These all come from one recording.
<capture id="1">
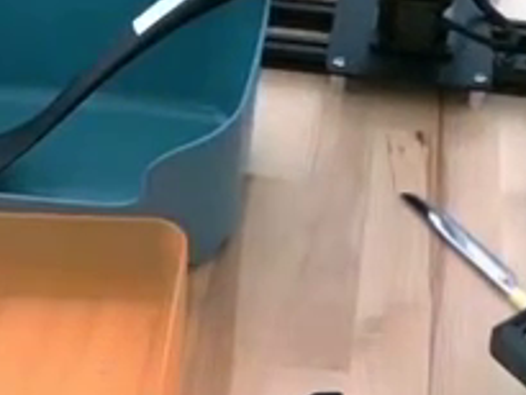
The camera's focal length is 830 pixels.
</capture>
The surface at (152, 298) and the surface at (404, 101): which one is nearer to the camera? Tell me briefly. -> Should be the surface at (152, 298).
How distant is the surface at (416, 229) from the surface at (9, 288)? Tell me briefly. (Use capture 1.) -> About 25.6 cm.
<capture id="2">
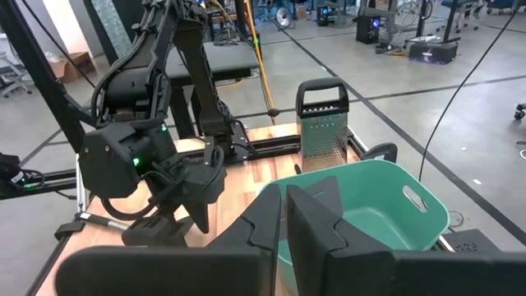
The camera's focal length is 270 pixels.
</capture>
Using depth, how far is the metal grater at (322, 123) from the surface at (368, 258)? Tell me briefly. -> That's roughly 57.8 cm.
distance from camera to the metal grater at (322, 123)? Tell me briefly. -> It's 60.2 cm away.
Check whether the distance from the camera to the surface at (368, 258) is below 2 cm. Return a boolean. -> false
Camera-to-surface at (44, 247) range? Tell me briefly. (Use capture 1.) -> Somewhere near 48.8 cm.
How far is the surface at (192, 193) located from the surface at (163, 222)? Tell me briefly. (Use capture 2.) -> My estimate is 5.2 cm.
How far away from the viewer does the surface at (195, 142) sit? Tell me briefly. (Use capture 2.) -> Looks like 87.9 cm.
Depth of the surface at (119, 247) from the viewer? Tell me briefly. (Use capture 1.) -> It's 48.3 cm away.
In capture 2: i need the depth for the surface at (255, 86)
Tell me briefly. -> I'd say 374.4 cm.
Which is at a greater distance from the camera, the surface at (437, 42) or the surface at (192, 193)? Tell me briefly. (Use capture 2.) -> Looks like the surface at (437, 42).
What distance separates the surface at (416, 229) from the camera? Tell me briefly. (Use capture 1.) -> Roughly 55.2 cm from the viewpoint.
